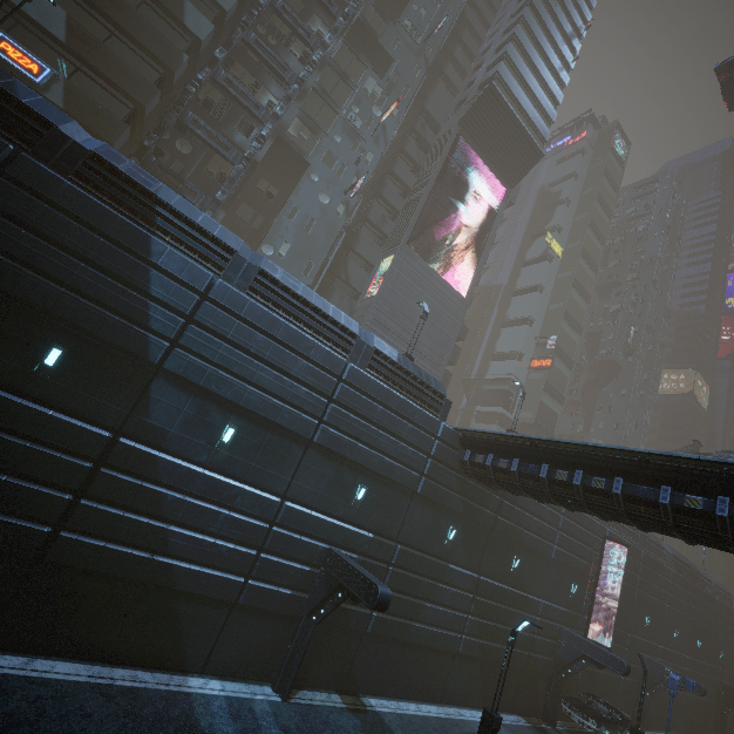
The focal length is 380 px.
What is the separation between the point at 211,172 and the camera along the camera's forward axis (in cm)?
2681

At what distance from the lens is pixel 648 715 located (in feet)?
95.7

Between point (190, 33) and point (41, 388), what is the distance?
77.5ft

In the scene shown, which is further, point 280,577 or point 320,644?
point 320,644

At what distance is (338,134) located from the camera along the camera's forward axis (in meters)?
30.8

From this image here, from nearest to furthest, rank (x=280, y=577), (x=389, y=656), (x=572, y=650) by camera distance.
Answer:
(x=280, y=577) → (x=389, y=656) → (x=572, y=650)

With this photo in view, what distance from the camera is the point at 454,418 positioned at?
202 feet

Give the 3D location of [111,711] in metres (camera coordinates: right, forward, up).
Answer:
(-6.50, 9.62, -8.77)

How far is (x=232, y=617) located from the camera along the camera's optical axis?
1308cm

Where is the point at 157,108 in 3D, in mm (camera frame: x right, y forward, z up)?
(-12544, 22365, 15484)

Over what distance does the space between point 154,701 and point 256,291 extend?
42.7 ft

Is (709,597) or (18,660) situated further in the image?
(709,597)

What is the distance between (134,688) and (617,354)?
70.4 m

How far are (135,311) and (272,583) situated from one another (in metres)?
10.6

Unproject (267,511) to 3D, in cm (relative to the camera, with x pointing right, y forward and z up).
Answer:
(-361, 1368, -527)

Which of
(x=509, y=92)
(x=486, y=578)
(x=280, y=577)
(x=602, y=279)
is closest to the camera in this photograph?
(x=280, y=577)

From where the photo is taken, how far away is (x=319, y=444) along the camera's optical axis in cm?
1494

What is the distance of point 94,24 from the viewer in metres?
19.8

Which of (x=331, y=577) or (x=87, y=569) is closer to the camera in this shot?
(x=87, y=569)

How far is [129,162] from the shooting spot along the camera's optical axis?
41.4ft

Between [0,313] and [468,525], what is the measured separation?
66.6 ft

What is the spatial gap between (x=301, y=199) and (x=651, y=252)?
231 feet

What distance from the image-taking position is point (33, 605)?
10303 millimetres
